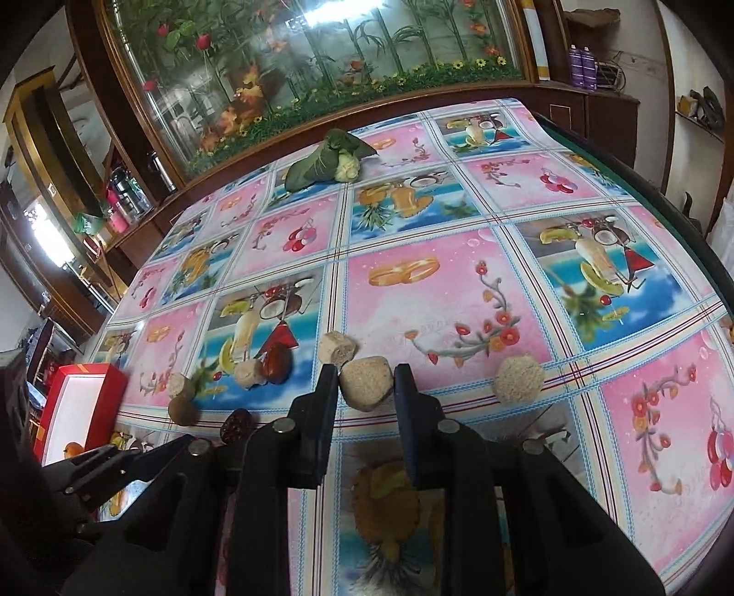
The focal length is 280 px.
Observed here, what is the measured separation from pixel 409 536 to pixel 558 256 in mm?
202

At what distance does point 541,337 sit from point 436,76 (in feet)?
4.112

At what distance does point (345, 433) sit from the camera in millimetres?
142

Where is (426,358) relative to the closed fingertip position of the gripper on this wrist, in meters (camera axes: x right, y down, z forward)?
(0.035, -0.004, 0.028)

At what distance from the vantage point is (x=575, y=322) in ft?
0.446

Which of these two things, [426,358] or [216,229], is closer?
[426,358]

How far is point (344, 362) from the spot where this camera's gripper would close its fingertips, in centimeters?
4.2

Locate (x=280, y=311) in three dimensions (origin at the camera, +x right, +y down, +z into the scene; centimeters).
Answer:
(-6.8, 0.7, 22.4)

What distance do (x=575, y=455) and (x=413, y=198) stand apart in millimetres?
268

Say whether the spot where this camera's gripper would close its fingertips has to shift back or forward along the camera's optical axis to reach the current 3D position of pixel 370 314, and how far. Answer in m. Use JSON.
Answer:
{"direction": "forward", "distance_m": 0.063}

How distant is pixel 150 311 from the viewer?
31.9cm

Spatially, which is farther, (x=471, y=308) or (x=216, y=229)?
(x=216, y=229)

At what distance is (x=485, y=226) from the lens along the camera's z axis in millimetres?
216

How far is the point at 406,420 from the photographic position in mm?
82

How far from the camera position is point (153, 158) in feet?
3.607

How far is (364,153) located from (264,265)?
0.205 meters

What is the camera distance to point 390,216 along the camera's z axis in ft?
0.881

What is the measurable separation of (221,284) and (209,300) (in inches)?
0.92

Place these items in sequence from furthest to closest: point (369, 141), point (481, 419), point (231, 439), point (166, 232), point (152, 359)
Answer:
point (166, 232)
point (369, 141)
point (152, 359)
point (231, 439)
point (481, 419)

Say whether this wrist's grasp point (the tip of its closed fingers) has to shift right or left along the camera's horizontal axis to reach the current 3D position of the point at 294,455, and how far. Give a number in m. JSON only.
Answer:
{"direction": "left", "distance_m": 0.020}

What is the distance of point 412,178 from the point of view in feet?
1.028

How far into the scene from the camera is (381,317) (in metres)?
0.187

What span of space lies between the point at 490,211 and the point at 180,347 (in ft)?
1.066

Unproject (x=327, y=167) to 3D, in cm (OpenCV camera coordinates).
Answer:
(-4.9, -18.3, 34.9)

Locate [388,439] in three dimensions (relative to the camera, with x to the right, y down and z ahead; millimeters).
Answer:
(13, 70, 132)

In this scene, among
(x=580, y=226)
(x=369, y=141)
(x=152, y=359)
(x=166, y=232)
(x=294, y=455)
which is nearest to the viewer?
(x=294, y=455)
